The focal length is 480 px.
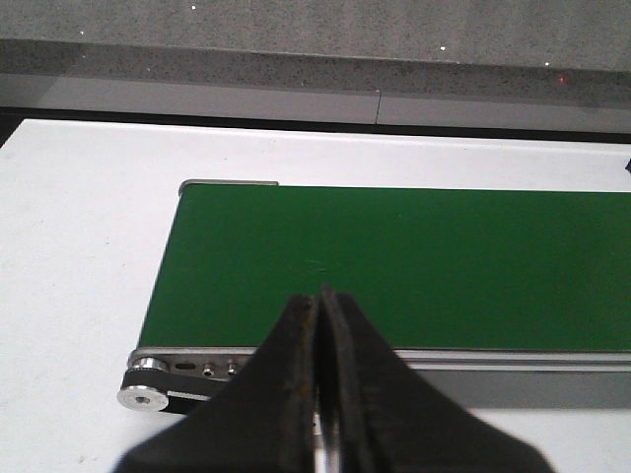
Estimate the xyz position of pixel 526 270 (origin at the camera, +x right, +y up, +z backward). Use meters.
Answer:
(0.148, -0.039, -0.341)

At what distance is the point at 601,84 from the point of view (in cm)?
52.8

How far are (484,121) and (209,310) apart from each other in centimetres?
41.8

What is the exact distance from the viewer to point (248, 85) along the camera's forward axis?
1.775ft

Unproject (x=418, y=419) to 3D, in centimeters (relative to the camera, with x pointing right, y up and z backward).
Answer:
(1.4, -2.8, -6.7)

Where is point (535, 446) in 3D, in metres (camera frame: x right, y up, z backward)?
(0.141, -0.150, -0.314)

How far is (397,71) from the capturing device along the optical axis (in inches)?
20.56

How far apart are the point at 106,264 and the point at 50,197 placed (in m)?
0.115

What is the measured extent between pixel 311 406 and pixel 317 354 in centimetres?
3.1

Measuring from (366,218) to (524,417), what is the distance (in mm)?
175

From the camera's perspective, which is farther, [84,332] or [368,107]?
[368,107]

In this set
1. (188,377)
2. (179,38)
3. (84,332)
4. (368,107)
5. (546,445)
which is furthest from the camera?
(368,107)

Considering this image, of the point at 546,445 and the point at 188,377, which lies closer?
the point at 188,377

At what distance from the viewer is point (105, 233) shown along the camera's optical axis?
0.439 meters

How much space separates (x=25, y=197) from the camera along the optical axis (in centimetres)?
47.0

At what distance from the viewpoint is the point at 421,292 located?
323 mm

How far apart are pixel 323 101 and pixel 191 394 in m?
0.373

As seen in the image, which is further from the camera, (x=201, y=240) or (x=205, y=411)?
(x=201, y=240)

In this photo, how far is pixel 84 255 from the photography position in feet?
1.375

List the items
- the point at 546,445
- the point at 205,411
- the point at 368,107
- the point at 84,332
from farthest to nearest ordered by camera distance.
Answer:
the point at 368,107 → the point at 84,332 → the point at 546,445 → the point at 205,411

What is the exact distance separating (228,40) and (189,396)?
38.5cm

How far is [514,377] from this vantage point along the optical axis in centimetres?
35.4

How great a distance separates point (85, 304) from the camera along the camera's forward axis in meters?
0.383
